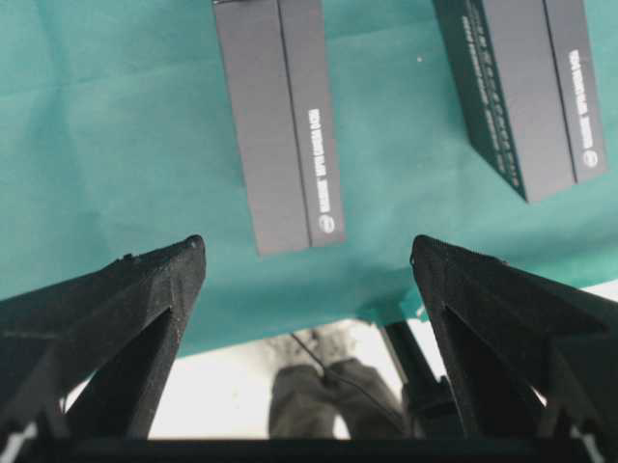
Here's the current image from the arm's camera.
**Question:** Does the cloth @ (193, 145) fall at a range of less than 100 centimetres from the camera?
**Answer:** yep

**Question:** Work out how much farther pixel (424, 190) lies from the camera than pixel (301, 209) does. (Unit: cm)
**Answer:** 11.3 centimetres

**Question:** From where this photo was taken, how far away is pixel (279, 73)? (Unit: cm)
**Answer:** 31.0 centimetres

